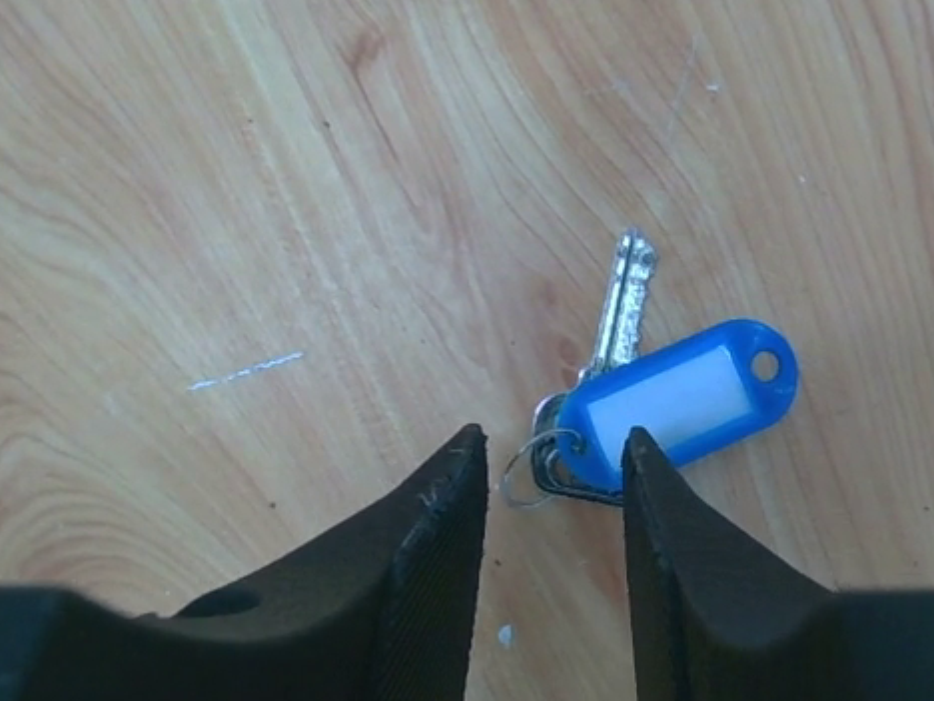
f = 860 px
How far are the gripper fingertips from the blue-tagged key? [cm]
About 3.1 cm
